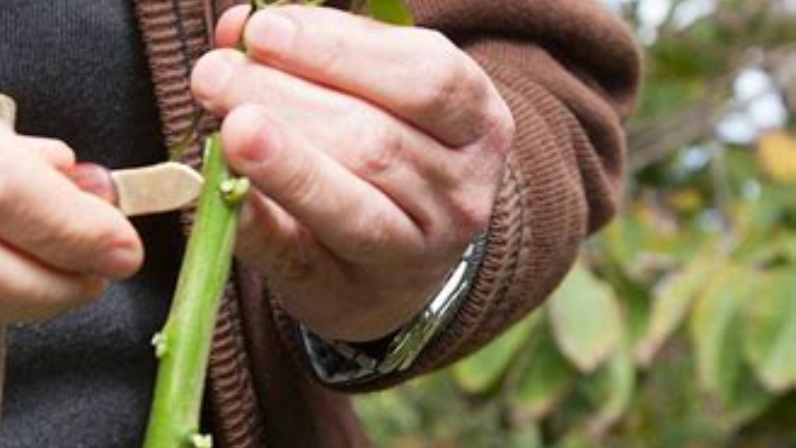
* **the wristwatch camera distance:** 0.96 metres.
